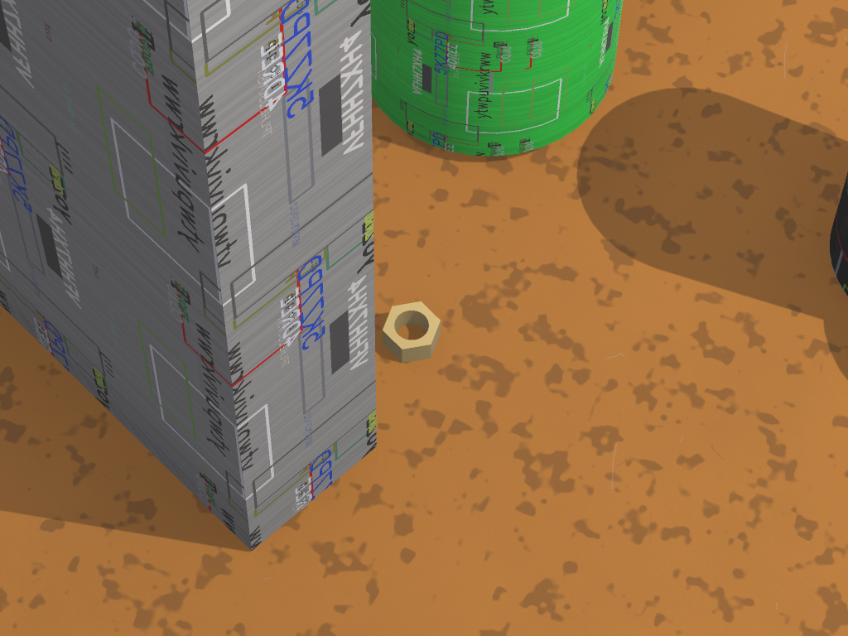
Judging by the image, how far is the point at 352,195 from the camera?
612mm

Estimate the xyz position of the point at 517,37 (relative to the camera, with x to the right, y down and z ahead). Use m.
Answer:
(0.029, -0.086, 0.736)

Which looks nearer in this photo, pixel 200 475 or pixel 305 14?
pixel 305 14

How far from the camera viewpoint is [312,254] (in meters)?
0.62

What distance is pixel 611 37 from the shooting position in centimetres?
77.5

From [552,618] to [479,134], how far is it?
6.47 inches

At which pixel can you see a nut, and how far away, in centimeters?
(411, 317), 75.9 centimeters

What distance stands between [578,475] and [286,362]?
12.6 centimetres

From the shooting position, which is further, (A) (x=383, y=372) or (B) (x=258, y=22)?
(A) (x=383, y=372)

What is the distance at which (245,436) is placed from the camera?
0.66 metres

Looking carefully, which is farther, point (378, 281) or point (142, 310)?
point (378, 281)

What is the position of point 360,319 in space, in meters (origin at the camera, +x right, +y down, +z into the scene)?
(-0.018, 0.000, 0.667)

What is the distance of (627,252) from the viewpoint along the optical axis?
77.8 centimetres

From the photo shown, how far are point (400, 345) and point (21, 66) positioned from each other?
0.19 meters

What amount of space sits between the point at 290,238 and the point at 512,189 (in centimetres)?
19.9

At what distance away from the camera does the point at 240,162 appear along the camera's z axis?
558mm

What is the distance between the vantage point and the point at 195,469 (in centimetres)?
71.2

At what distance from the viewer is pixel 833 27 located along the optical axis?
32.52 inches
